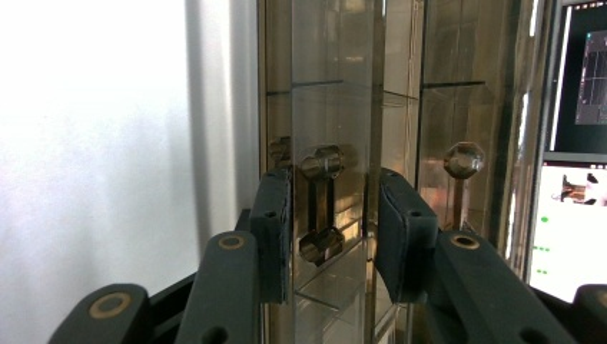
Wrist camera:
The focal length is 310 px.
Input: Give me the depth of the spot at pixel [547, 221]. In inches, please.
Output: 44.6 in
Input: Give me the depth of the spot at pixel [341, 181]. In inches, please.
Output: 3.8 in
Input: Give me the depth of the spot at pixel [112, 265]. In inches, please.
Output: 3.7 in
